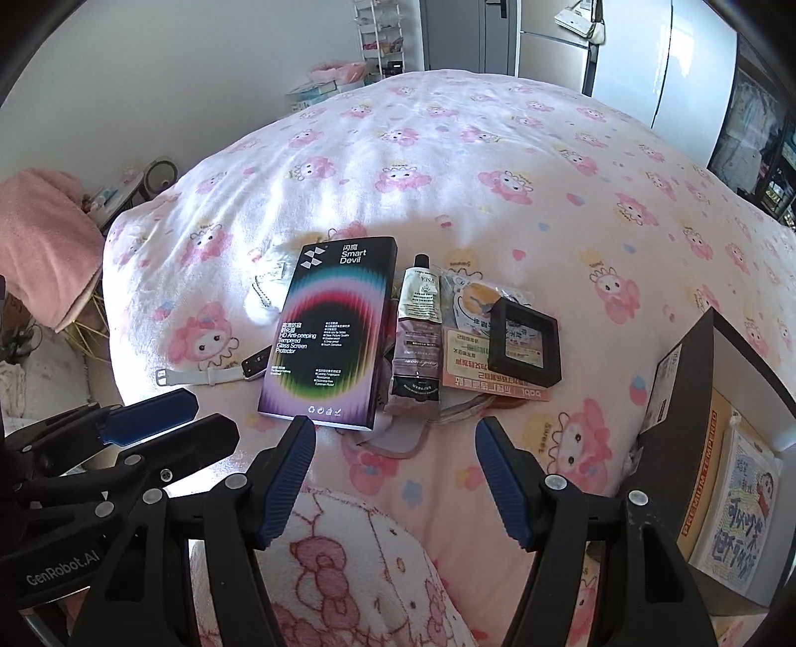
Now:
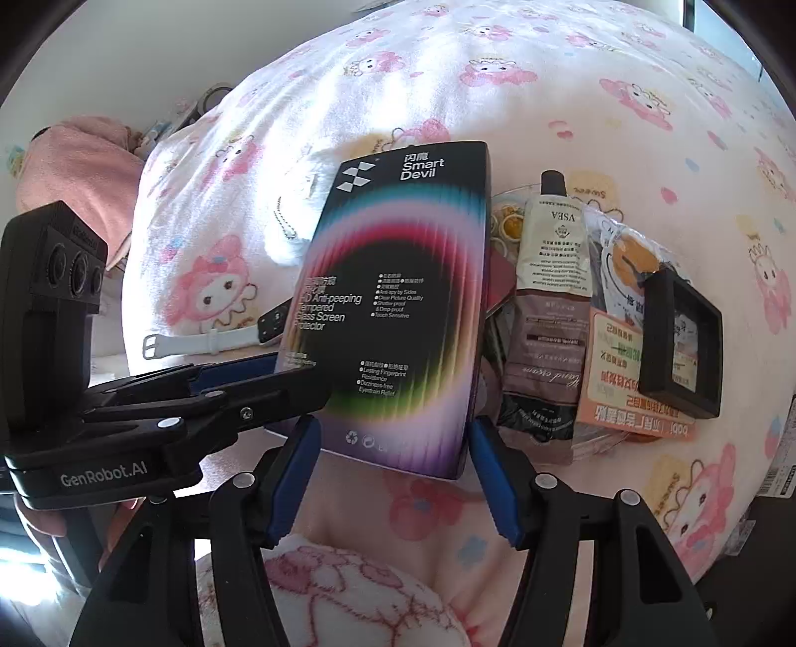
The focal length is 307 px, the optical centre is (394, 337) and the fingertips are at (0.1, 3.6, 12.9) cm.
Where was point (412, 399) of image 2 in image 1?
[343, 386]
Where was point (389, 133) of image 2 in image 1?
[326, 232]
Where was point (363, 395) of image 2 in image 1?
[317, 387]
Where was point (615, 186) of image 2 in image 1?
[476, 256]
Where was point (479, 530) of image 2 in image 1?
[412, 475]
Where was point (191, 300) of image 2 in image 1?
[189, 347]
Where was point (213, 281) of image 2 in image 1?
[205, 335]
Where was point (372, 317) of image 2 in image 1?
[322, 346]
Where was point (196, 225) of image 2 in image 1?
[184, 293]
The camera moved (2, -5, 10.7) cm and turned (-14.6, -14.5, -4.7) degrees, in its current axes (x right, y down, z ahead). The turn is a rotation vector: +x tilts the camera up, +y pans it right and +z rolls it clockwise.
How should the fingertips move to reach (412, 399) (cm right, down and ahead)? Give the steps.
In image 1: (343, 386)
Lens distortion: small
Corrected for the turn = (343, 386) rotated by (14.6, 14.5, 4.7) degrees = (421, 306)
Parallax in y = 306 - 399 = -93 px
Pixels from centre = 306 - 337 = -31 px
Depth = (focal length * move down - pixels from centre * move ahead) / parallax = (307 * (-5) - (-31) * 10.7) / (-93) = (-1535 - (-331.7)) / (-93) = -1203.3 / (-93) = 12.9 cm
Right of the camera = (x - centre x) * depth / focal length = (412 - 394) * 12.9 / 307 = 0.8 cm
Down from the camera = (y - centre y) * depth / focal length = (399 - 337) * 12.9 / 307 = 2.6 cm
From the fingertips = (right, down, depth) - fingertips = (0.8, 2.6, 12.9) - (0.1, 3.6, 12.9) = (0.7, -1.0, 0.0) cm
Is that point where the fingertips would close? yes
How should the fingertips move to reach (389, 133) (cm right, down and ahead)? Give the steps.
In image 1: (326, 232)
Lens distortion: too large to triangulate
Depth by eye: about 22.5 cm
Right of the camera: about -0.4 cm
Down from the camera: about -17.8 cm
From the fingertips = (right, down, depth) - fingertips = (-0.4, -17.8, 22.5) - (0.1, 3.6, 12.9) = (-0.5, -21.4, 9.6) cm
Is that point where the fingertips would close? no
